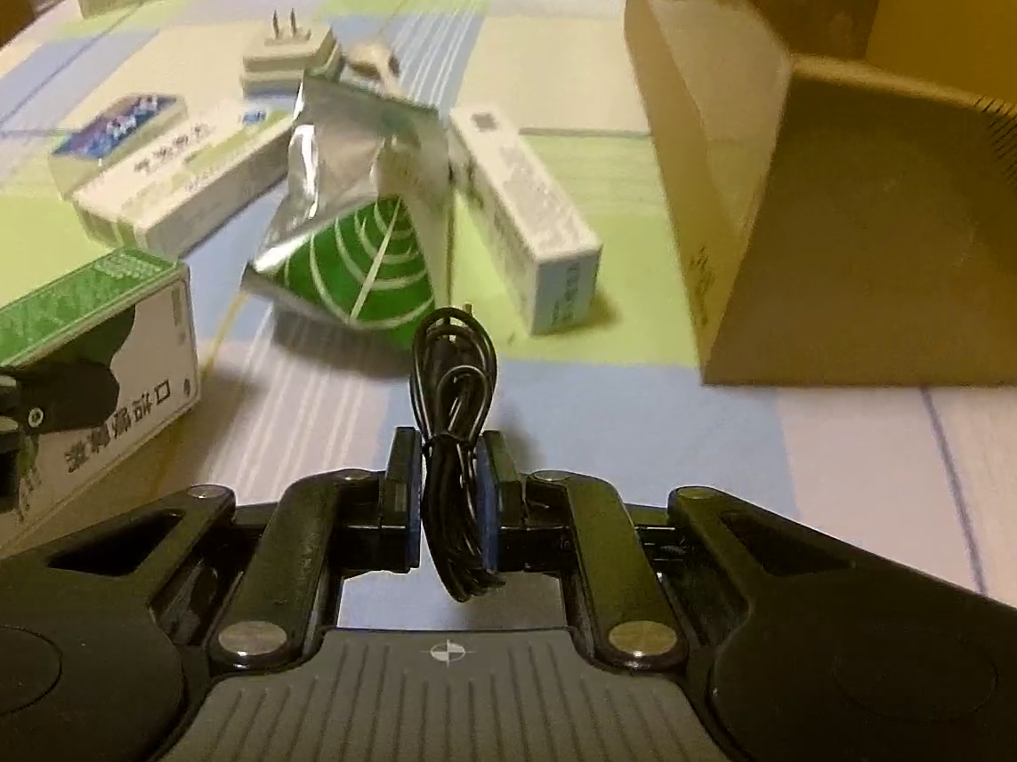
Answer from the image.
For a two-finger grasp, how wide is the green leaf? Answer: 4.9 centimeters
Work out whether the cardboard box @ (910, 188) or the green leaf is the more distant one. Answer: the green leaf
